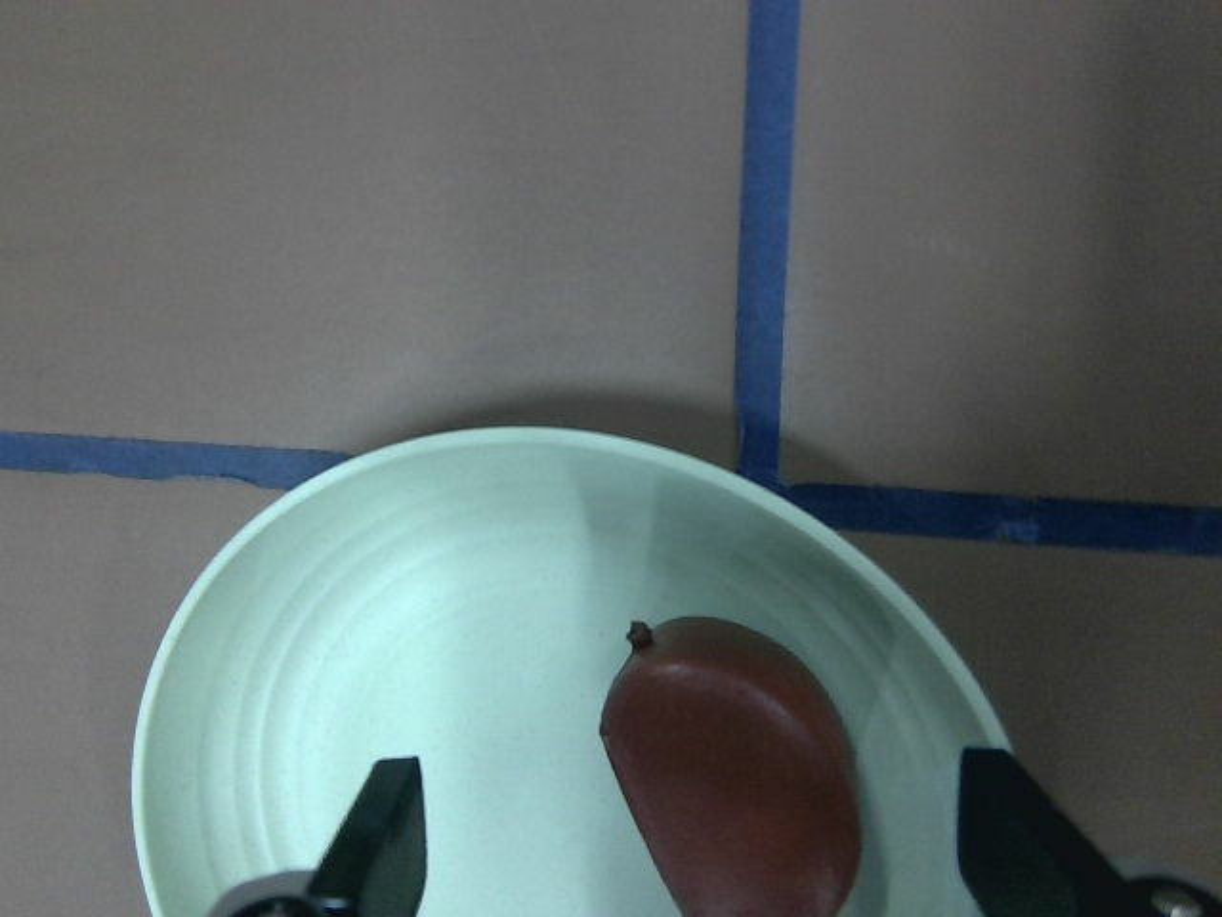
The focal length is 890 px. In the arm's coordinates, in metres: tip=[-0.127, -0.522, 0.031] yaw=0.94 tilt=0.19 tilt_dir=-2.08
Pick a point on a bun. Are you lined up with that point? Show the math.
Bun: pixel (737, 767)
Spot straight below the gripper: (686, 773)
Offset right in the image ~ 0.009 m
Offset up in the image ~ 0.001 m
Image right, in the arm's axes = (cos(yaw), sin(yaw)) = (cos(0.94), sin(0.94)) = (0.590, 0.808)
Image up, in the arm's axes = (-sin(yaw), cos(yaw)) = (-0.808, 0.590)
Move = offset right * image right + offset up * image up = 0.009 * (0.590, 0.808) + 0.001 * (-0.808, 0.590) = (0.005, 0.008) m
New position = tip + move = (-0.127, -0.522) + (0.005, 0.008) = (-0.122, -0.514) m
Distance to move = sqrt(0.005**2 + 0.008**2) = 0.009 m
Lined up (within 0.02 m)? 0.009 < 0.02, so yes
